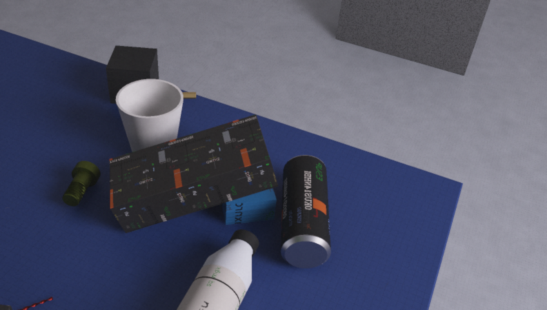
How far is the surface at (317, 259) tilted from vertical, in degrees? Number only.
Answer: 0
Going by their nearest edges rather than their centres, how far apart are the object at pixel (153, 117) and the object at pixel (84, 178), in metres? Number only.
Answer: 0.05
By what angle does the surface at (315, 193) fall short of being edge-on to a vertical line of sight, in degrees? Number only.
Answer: 72
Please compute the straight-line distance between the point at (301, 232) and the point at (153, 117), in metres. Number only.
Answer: 0.23
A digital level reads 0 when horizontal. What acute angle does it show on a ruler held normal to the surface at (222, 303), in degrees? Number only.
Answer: 51
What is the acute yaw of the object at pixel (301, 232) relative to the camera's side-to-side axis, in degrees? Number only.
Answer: 88
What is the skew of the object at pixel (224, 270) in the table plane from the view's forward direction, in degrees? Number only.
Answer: 17
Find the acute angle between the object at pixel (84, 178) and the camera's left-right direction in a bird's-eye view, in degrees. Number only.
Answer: 81
